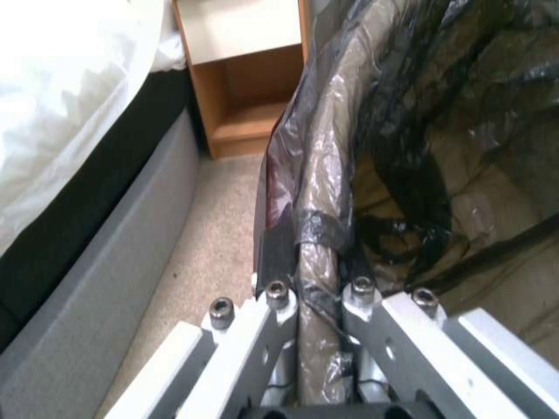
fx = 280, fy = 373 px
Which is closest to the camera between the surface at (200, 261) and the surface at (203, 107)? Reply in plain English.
Should be the surface at (200, 261).

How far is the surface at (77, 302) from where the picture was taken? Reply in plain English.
The surface at (77, 302) sits about 18.9 inches away.

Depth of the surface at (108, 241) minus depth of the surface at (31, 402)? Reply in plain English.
Roughly 5.6 inches farther from the camera.

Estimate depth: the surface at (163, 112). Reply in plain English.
It's roughly 31.2 inches from the lens.

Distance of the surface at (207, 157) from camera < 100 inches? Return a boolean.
True

